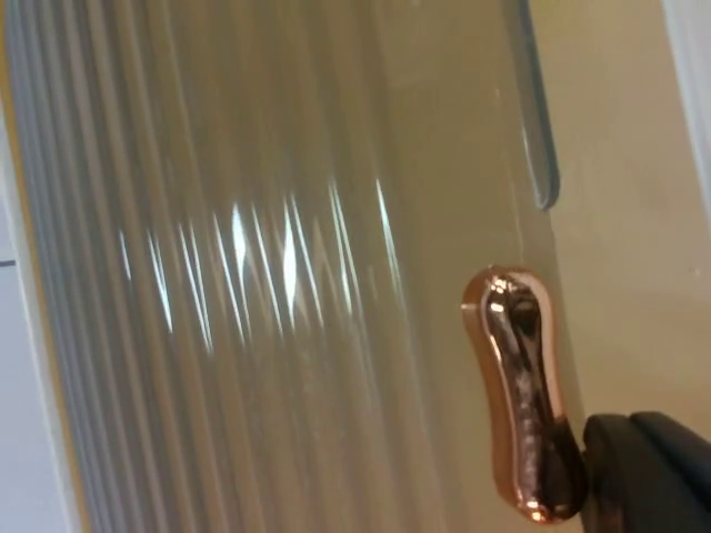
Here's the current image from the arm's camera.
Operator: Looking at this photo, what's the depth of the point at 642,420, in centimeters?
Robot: 11.5
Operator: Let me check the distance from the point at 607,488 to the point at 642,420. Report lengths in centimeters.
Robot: 1.7
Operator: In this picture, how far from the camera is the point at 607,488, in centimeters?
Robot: 10.5
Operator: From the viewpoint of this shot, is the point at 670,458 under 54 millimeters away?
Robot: No.
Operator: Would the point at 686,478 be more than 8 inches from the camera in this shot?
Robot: No.
